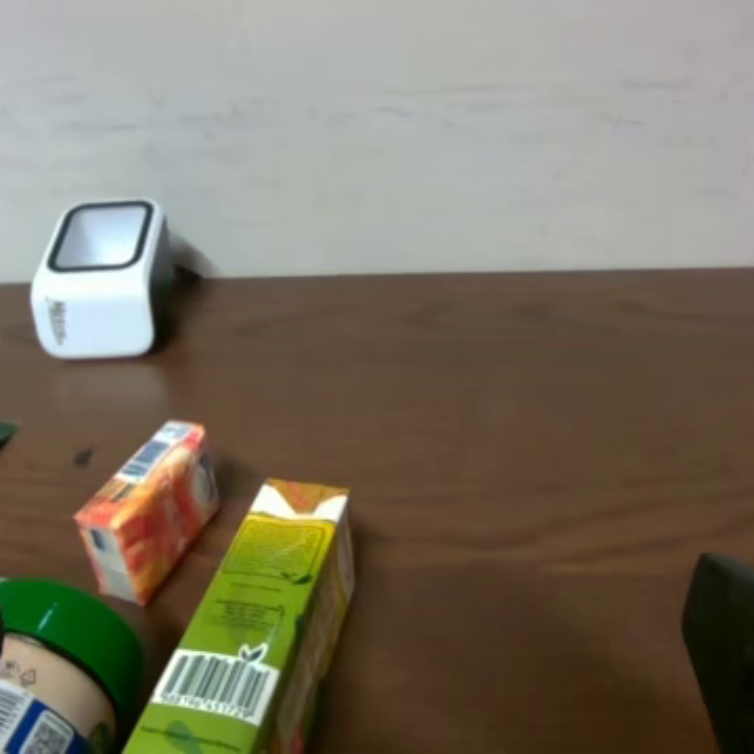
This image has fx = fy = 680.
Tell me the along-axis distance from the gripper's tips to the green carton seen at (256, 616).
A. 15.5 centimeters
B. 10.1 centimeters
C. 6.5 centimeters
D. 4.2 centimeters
B. 10.1 centimeters
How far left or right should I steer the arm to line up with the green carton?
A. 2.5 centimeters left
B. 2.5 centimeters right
A. 2.5 centimeters left
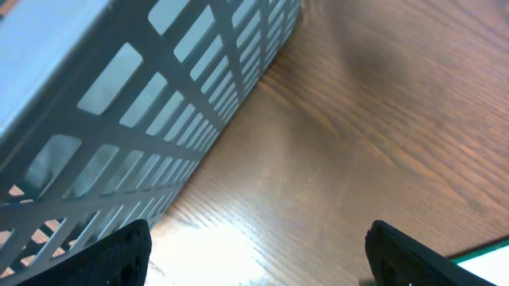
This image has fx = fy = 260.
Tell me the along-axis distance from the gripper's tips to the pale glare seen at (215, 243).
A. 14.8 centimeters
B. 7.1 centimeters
A. 14.8 centimeters
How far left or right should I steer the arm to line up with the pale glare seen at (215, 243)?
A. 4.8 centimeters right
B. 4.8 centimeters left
B. 4.8 centimeters left
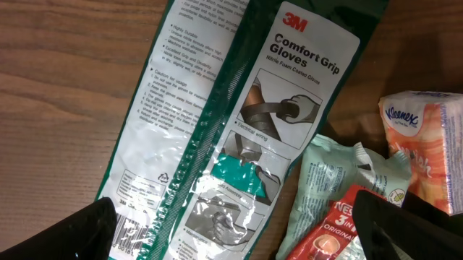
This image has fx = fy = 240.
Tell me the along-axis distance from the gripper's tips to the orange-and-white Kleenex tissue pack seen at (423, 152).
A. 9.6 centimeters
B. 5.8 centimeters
B. 5.8 centimeters
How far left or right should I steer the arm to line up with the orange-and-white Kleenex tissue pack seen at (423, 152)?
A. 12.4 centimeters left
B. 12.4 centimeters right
B. 12.4 centimeters right
